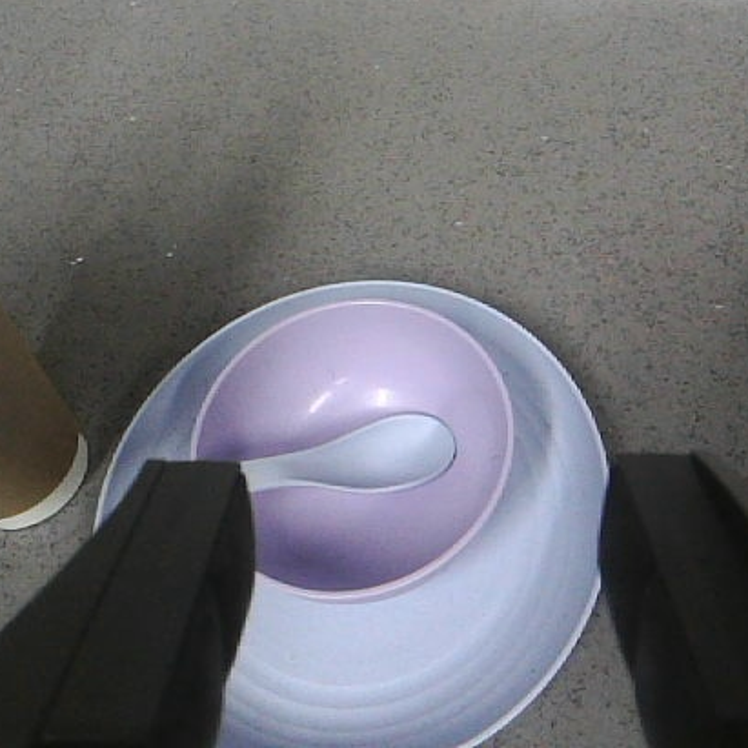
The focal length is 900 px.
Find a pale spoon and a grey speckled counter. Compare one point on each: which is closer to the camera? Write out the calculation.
Pale spoon: pixel (372, 457), depth ≈ 41.5 cm
Grey speckled counter: pixel (570, 130), depth ≈ 54.0 cm
Depths: 41.5 < 54.0
Closer: pale spoon
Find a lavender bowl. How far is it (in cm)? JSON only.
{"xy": [390, 355], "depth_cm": 41.9}
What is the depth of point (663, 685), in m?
0.093
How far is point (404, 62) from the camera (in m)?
0.592
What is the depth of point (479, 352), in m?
0.384
